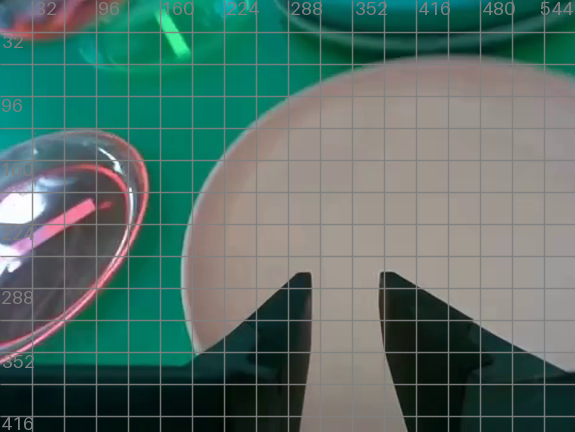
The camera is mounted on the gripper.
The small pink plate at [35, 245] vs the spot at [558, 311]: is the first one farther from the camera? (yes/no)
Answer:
Yes.
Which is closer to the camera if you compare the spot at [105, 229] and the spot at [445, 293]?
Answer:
The spot at [445, 293].
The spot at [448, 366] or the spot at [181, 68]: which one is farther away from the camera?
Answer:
The spot at [181, 68].
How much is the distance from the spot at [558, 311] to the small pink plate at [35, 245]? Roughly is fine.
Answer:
25 cm.
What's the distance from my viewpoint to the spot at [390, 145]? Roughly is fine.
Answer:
21 cm.
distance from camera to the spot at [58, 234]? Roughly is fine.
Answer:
22 cm.
